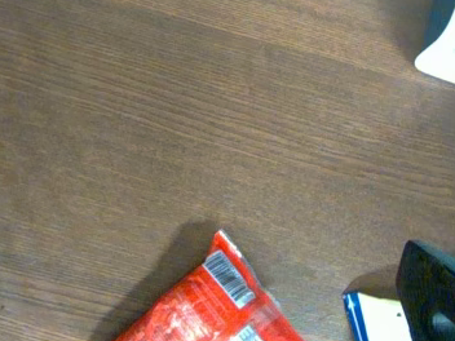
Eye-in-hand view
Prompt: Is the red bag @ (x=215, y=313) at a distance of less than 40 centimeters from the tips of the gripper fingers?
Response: Yes.

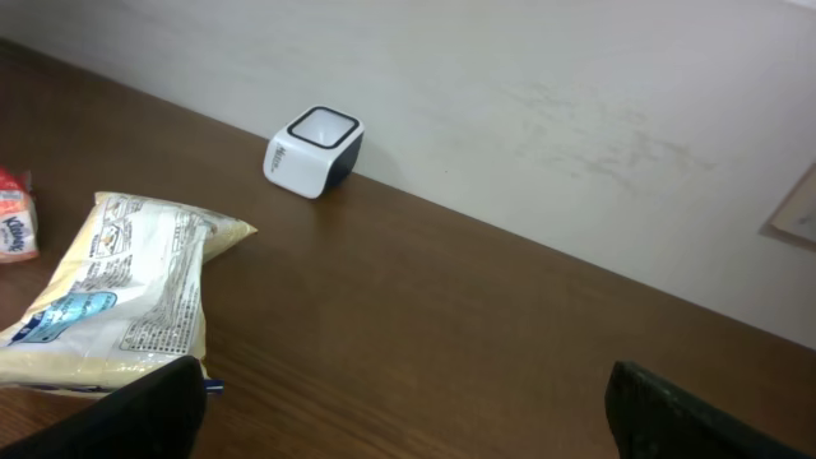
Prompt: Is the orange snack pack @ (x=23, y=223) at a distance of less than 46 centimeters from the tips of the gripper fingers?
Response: Yes.

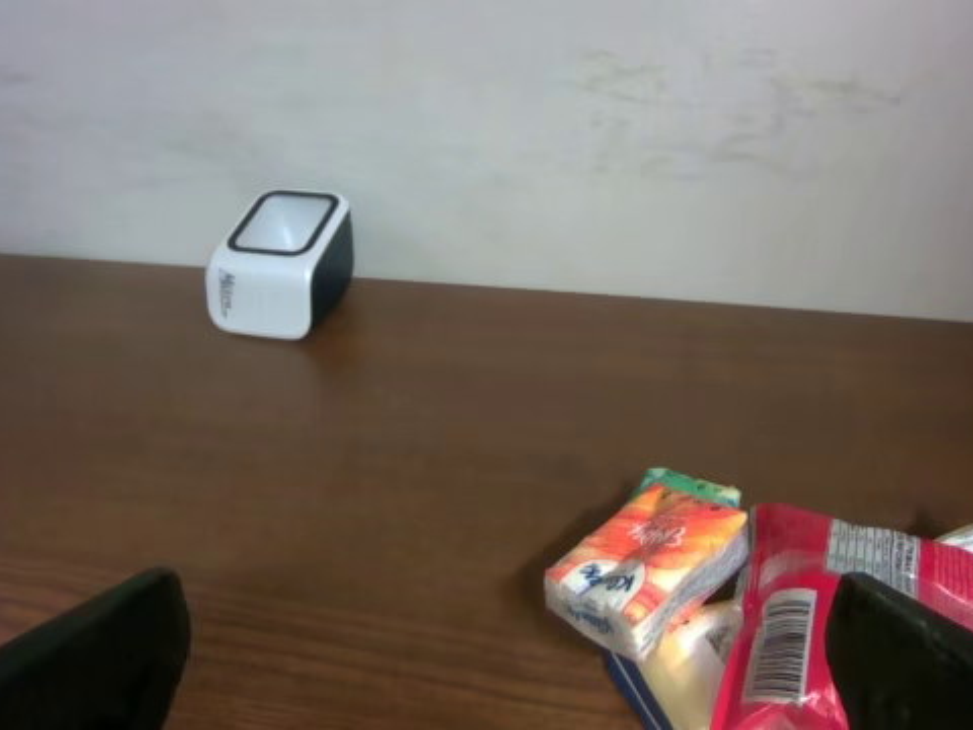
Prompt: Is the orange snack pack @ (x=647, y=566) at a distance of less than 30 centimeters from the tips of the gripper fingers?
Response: Yes.

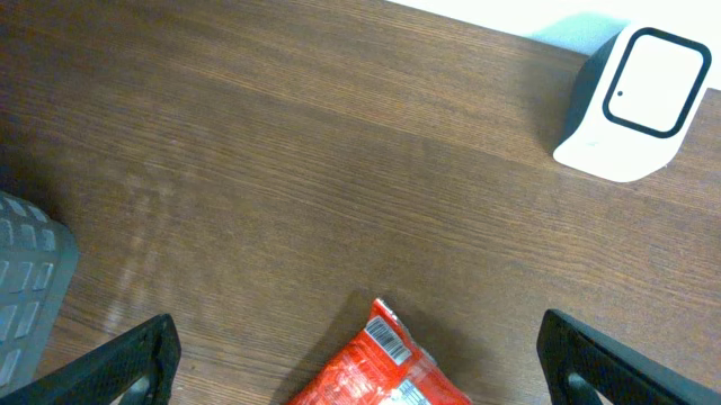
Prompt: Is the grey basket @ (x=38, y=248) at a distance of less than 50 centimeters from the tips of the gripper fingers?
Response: Yes.

